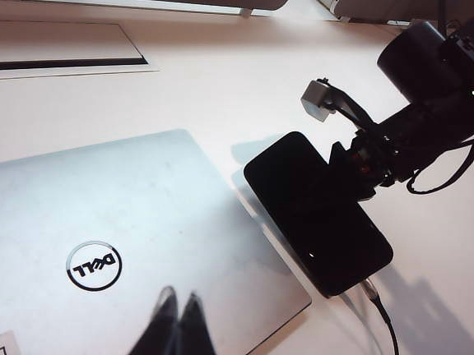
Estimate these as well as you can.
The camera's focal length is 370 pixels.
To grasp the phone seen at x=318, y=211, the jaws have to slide right.
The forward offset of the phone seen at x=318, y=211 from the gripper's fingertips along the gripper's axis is 24.7cm.
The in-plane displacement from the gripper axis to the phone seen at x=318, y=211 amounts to 11.0cm to the right and 15.5cm down.
